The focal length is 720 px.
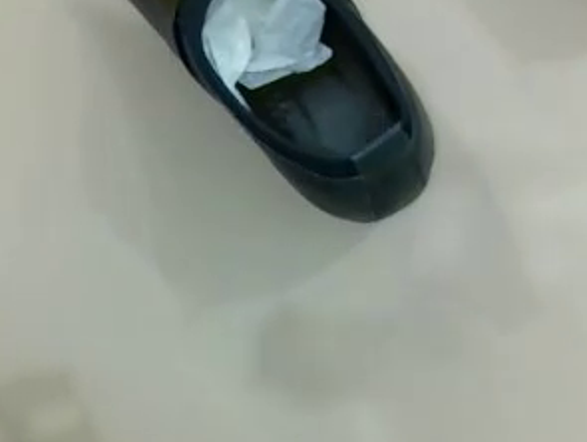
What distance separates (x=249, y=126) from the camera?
0.309 m

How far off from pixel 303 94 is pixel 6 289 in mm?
206

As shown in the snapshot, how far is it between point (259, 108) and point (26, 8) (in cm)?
17.4

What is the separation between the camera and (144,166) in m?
0.398

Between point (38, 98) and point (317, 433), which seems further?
point (38, 98)

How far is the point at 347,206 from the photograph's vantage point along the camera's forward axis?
0.326 meters

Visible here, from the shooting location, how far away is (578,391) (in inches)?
14.43

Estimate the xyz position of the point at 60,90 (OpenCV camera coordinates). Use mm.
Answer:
(-135, -79, 407)

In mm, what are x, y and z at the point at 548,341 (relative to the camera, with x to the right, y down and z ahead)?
(138, 62, 371)

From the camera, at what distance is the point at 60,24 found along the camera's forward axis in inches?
16.15

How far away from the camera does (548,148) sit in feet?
1.242

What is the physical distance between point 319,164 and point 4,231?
0.211 m

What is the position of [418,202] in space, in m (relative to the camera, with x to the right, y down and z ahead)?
(0.067, -0.011, 0.383)

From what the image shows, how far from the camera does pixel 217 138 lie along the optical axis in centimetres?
39.6

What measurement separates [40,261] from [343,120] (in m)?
0.192

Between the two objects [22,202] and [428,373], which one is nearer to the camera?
[428,373]

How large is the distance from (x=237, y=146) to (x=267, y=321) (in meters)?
0.097

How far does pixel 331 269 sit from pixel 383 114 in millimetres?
98

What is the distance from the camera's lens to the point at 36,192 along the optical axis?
40.3 centimetres

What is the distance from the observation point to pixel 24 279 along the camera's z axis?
1.313 ft
